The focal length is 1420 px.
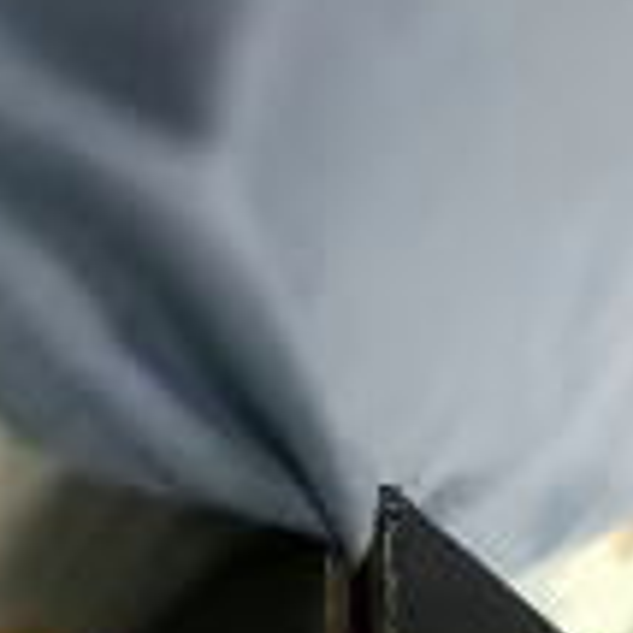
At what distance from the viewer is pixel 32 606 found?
10.06 inches

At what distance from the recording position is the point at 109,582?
0.888 feet

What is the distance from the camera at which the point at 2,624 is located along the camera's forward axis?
0.251 metres

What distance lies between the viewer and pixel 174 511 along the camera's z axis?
0.279 m

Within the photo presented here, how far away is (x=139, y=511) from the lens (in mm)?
271

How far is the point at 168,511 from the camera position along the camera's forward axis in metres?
0.278

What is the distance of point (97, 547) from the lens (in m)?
0.264
